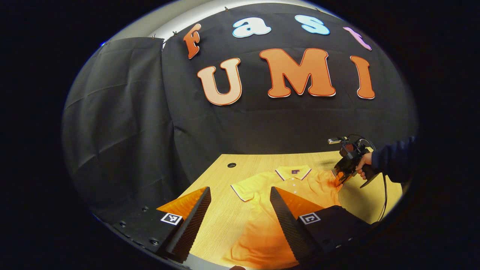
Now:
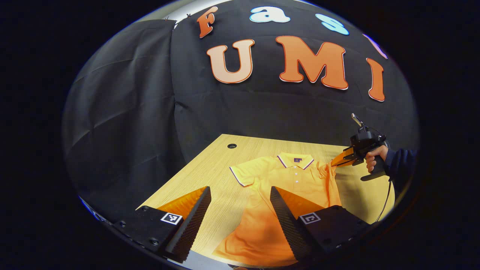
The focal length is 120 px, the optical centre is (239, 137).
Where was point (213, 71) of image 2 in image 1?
[205, 94]
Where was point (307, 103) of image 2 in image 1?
[298, 116]
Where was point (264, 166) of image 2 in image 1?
[263, 181]
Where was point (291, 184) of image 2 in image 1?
hidden
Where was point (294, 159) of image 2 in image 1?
[291, 172]
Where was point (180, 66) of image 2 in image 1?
[174, 91]
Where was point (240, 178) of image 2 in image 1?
[241, 194]
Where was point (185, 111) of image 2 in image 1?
[184, 135]
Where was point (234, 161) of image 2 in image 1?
[234, 179]
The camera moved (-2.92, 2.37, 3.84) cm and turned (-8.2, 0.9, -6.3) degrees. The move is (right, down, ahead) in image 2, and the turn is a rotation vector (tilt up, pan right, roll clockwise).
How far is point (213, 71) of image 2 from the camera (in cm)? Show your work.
Match in image 1: (205, 94)
Lens distortion: too large to triangulate
Depth ≈ 63.8 cm
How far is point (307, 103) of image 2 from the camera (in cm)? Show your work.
Match in image 1: (298, 116)
Lens distortion: too large to triangulate
Depth ≈ 52.8 cm
